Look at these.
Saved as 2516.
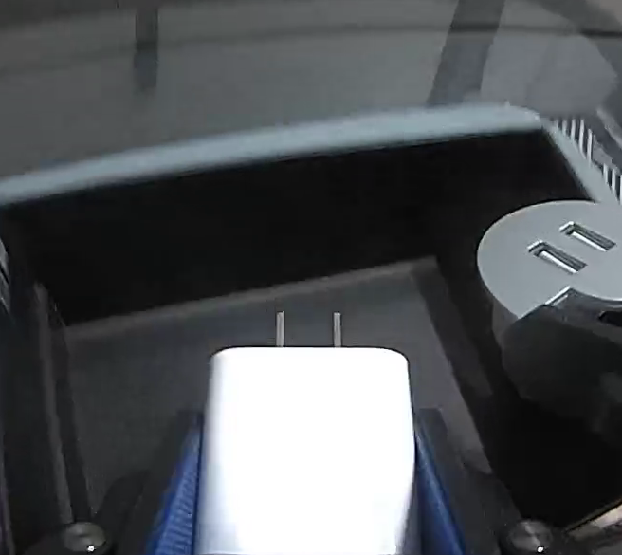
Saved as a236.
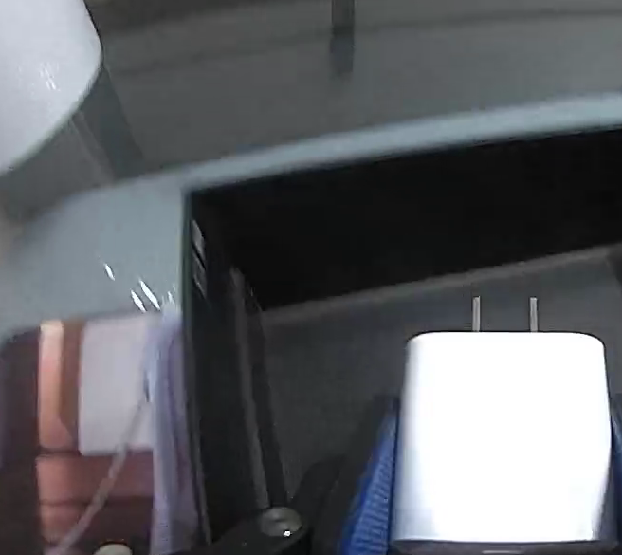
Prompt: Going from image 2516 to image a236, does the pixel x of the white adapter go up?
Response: yes

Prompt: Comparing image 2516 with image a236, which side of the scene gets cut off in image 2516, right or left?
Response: left

